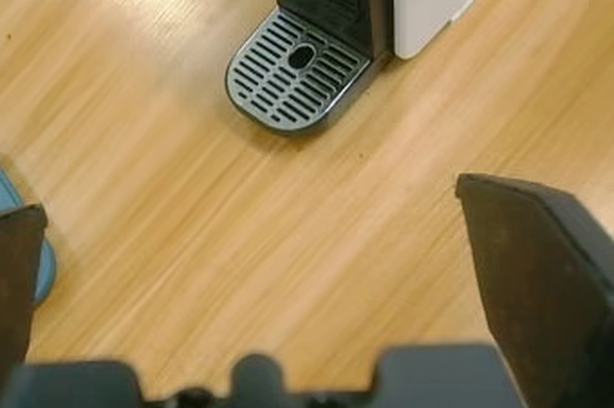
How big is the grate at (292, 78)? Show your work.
True size ≈ 7.3 cm
Edges: (265, 123), (322, 31)
Size in the image = √((322 - 265)² + (123 - 31)²) = 108 px
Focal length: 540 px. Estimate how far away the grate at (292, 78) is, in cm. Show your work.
Depth = focal length · true size / size in the image = 540 · 7.3 / 108 = 36.5 cm
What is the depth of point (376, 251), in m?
0.335
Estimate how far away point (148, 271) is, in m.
0.372
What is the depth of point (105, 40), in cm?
43.9
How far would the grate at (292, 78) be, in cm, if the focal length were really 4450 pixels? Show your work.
Depth = focal length · true size / size in the image = 4450 · 7.3 / 108 = 300.8 cm
